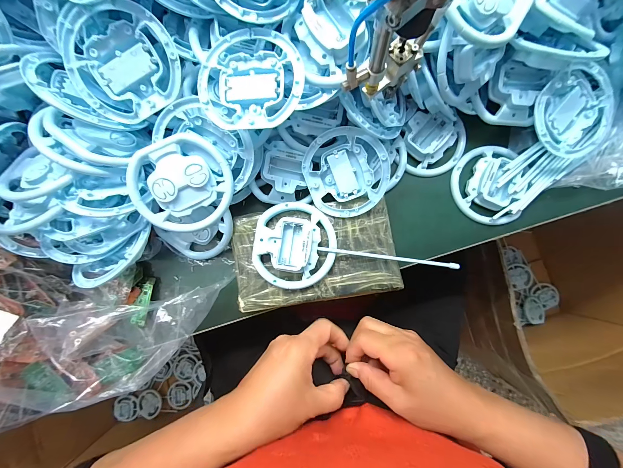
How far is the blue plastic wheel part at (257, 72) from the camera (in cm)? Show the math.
Edge pixels: (197, 78), (304, 78)
Real size ≈ 10.8 cm
Apparent size = 304 - 197 = 107 px
Focal length ≈ 260 px
Depth = focal length * real size / apparent size = 260 * 10.8 / 107 = 26.2 cm
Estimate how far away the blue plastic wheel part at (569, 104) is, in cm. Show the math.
Edge pixels: (574, 63), (574, 158)
Real size ≈ 11.1 cm
Apparent size = 158 - 63 = 95 px
Depth = focal length * real size / apparent size = 260 * 11.1 / 95 = 30.4 cm
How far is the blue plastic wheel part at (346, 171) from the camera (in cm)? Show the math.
Edge pixels: (346, 126), (346, 218)
Real size ≈ 11.2 cm
Apparent size = 218 - 126 = 92 px
Depth = focal length * real size / apparent size = 260 * 11.2 / 92 = 31.7 cm
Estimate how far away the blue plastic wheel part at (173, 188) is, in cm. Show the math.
Edge pixels: (126, 182), (233, 182)
Real size ≈ 11.8 cm
Apparent size = 233 - 126 = 107 px
Depth = focal length * real size / apparent size = 260 * 11.8 / 107 = 28.7 cm
